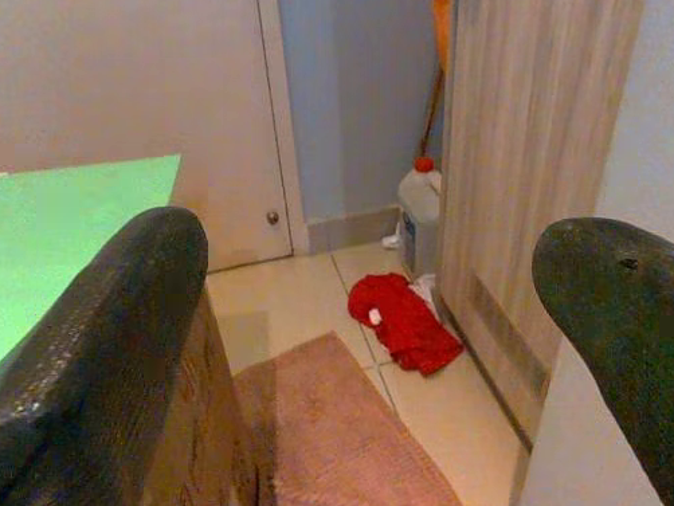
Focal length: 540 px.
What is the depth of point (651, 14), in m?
0.257
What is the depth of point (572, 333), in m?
0.095
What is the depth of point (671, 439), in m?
0.071
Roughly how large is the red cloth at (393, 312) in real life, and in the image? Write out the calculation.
Actual span ≈ 24.8 cm
Edge pixels: (361, 279), (445, 366)
Apparent span = sqrt((445 - 361)^2 + (366 - 279)^2) = 121 px
